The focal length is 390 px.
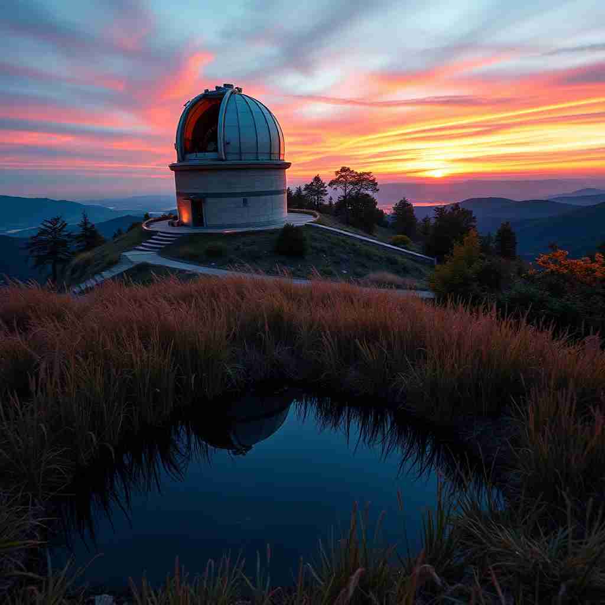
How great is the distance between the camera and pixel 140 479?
356 cm

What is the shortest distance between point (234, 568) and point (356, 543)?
0.68 m

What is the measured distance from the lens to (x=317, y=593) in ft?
6.79

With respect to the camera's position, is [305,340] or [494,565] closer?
[494,565]

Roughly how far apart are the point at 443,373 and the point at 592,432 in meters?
1.54

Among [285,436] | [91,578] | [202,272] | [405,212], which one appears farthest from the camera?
[405,212]

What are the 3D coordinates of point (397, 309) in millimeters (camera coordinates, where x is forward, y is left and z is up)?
(5918, -1445, -113)

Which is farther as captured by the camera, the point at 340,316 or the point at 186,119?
the point at 186,119

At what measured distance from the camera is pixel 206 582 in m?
2.13

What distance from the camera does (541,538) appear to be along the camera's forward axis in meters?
2.25

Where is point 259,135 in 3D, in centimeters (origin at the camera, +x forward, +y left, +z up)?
(2712, 303, 1166)

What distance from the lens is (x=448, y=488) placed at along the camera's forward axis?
3.33m

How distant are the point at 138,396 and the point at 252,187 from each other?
24834 millimetres

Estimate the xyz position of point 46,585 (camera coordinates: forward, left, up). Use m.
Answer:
(2.42, 1.59, -1.76)

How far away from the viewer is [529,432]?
3184 millimetres

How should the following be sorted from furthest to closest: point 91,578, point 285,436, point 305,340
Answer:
point 305,340, point 285,436, point 91,578

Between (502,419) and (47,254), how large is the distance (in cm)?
4144

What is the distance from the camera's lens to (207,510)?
3.10m

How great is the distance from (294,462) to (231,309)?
2.98 meters

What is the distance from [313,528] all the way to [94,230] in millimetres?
47579

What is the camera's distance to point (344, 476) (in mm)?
3535

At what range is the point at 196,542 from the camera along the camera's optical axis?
2773mm
